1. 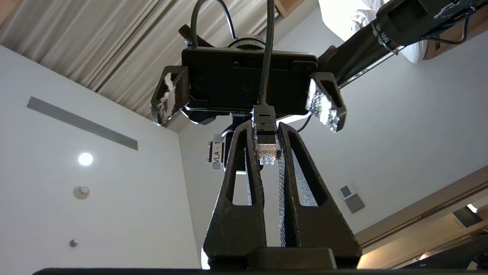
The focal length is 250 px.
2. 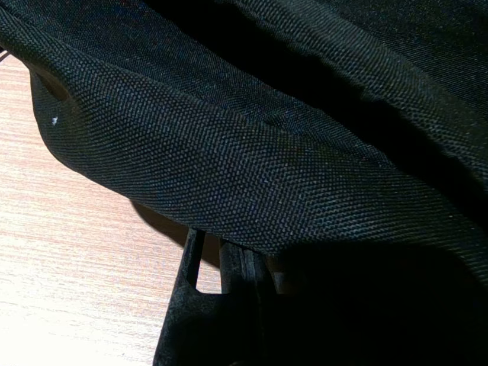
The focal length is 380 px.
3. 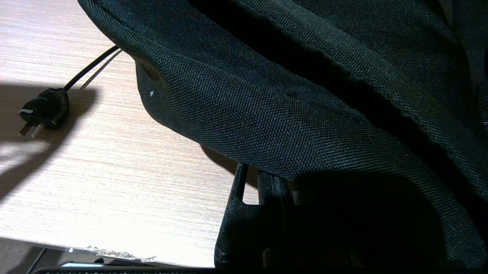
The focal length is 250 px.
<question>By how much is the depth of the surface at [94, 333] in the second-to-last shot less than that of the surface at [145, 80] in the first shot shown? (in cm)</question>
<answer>204.5</answer>
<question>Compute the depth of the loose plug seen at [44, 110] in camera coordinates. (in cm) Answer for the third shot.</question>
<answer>23.3</answer>
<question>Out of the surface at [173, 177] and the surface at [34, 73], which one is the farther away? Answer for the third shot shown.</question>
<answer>surface at [34, 73]</answer>
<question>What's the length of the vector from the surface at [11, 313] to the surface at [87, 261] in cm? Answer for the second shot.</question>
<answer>4.7</answer>
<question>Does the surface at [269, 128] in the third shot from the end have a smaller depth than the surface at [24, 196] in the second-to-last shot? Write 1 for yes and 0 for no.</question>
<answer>1</answer>
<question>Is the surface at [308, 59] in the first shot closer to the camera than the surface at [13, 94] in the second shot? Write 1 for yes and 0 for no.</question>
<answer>1</answer>
